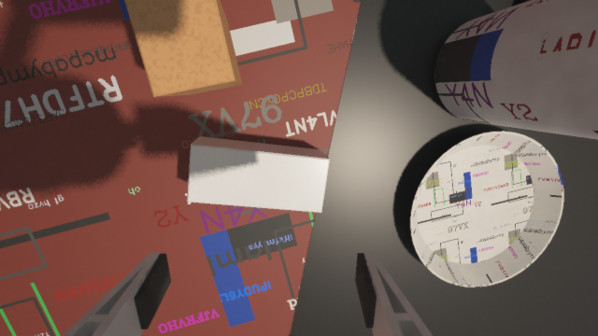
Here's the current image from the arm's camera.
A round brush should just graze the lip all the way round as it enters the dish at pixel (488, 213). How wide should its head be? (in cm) 10.9 cm.
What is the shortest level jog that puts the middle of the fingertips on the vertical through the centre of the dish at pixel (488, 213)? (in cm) 15.8 cm.
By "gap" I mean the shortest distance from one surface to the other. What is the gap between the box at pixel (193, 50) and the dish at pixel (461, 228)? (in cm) 12.8 cm.
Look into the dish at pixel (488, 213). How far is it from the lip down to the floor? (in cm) 1.4 cm.
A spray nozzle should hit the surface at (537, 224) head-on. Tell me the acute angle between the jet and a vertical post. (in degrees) 54°.
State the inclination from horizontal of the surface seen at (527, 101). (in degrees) 90°.
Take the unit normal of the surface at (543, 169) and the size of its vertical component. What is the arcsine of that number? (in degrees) 35°.
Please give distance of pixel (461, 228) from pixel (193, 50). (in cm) 21.6 cm.
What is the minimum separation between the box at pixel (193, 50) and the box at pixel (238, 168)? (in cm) 2.6 cm.
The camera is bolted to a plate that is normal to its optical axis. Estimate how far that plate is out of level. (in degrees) 15°.
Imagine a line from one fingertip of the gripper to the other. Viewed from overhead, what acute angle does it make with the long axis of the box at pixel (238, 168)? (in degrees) 7°.
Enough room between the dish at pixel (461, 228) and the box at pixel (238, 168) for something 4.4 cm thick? Yes.
